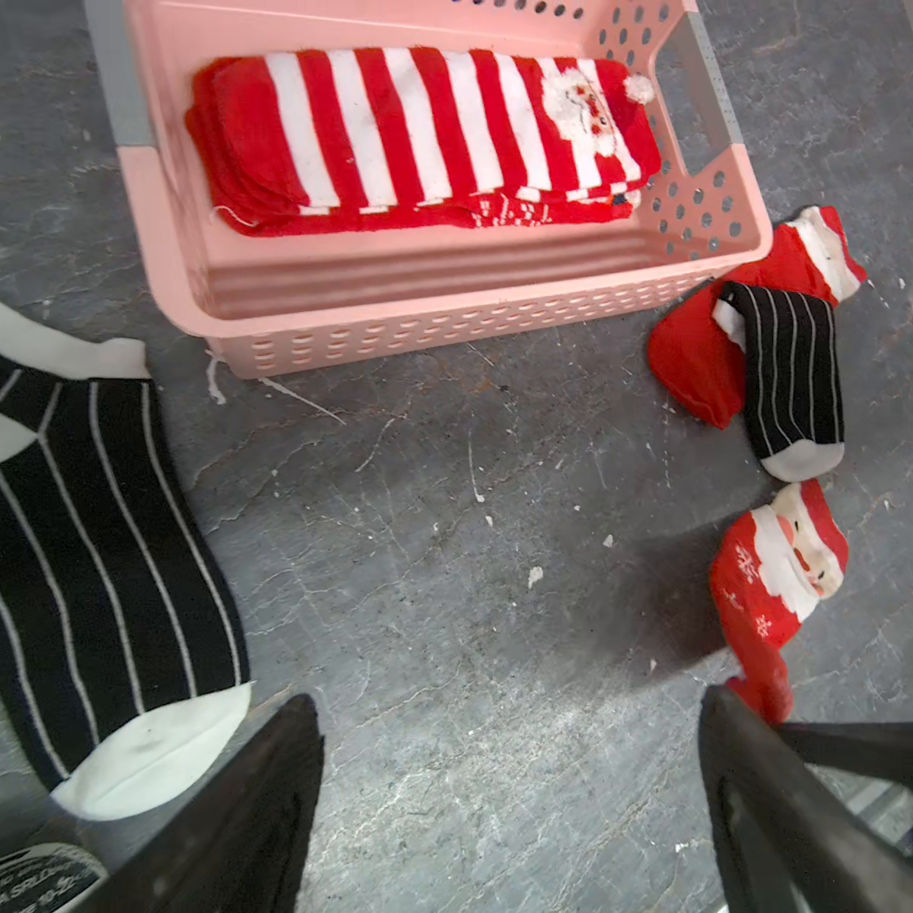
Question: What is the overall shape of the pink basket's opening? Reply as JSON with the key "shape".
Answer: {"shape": "rectangular"}

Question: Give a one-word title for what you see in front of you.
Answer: Socks

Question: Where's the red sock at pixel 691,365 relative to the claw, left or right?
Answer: right

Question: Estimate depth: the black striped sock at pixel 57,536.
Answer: ~0.204 m

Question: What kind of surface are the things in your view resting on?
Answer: They are resting on a dark grey, marbled surface with pale scuffs and specks.

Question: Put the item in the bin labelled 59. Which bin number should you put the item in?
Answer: The item should go in bin 59.

